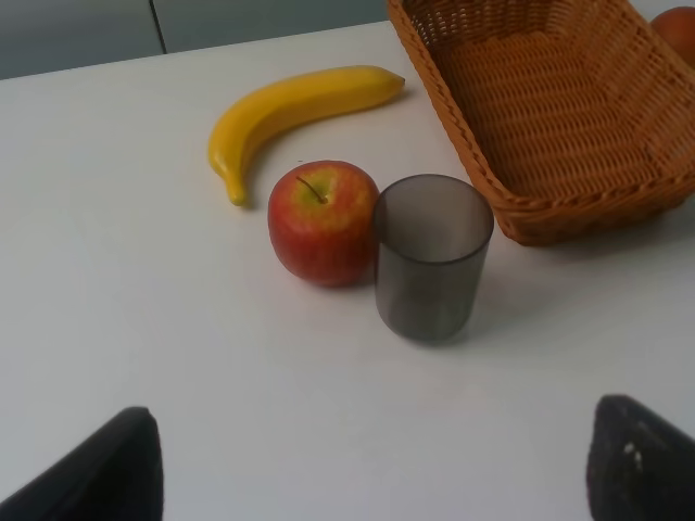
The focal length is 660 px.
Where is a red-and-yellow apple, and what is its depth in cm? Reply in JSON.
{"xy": [321, 220], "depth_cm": 41.0}
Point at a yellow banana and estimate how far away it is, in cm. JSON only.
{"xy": [293, 109], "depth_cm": 54.1}
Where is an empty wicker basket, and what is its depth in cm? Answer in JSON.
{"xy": [585, 201], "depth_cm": 41.5}
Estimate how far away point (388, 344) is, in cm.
43.1
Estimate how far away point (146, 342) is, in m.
0.432
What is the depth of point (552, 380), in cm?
41.6
